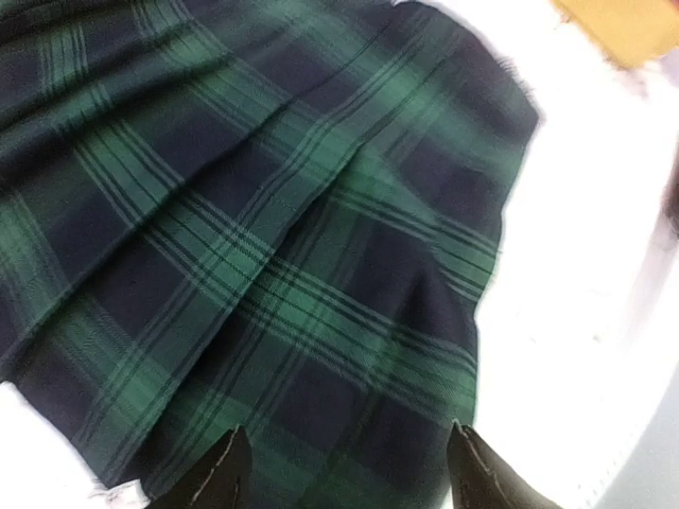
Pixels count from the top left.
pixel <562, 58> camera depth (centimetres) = 28.8
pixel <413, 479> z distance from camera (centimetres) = 16.4
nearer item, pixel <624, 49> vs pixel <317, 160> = pixel <317, 160>
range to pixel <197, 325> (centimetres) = 16.9
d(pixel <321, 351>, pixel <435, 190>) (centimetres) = 11.9
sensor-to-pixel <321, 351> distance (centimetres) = 18.2
